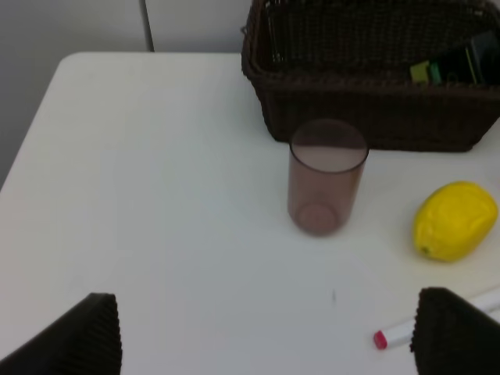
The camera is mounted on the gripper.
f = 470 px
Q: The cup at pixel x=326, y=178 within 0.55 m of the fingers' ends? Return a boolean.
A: true
